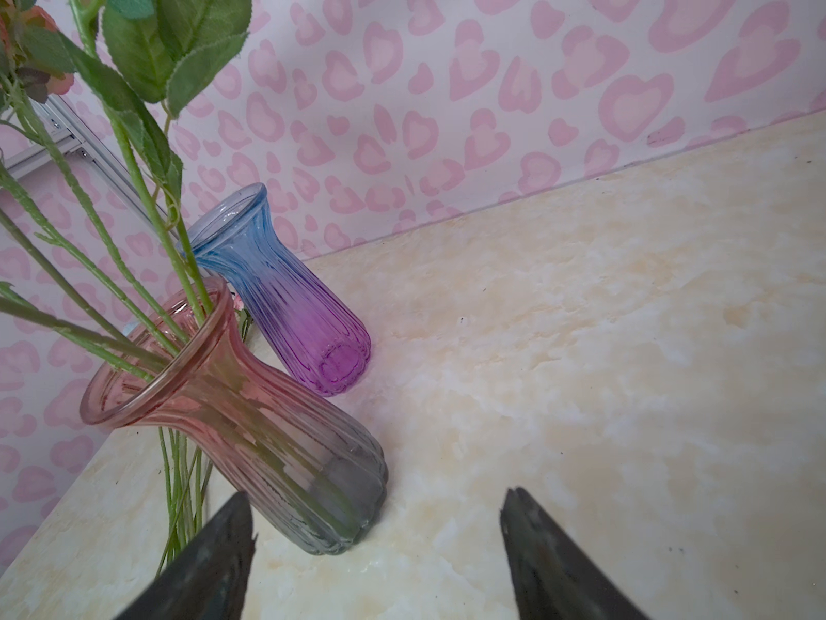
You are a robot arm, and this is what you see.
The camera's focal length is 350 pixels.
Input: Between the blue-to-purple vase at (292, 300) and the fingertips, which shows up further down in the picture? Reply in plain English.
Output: In the picture, the fingertips appear further down.
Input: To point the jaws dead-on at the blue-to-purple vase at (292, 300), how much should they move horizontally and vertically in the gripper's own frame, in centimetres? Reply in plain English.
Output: To center the blue-to-purple vase at (292, 300) on the tool axis, the gripper moves 8.8 cm left and 6.3 cm down.
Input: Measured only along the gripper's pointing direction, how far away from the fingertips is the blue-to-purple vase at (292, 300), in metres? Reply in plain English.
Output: Projected onto the approach axis, the distance from the fingertips to the blue-to-purple vase at (292, 300) comes to 0.261 m.
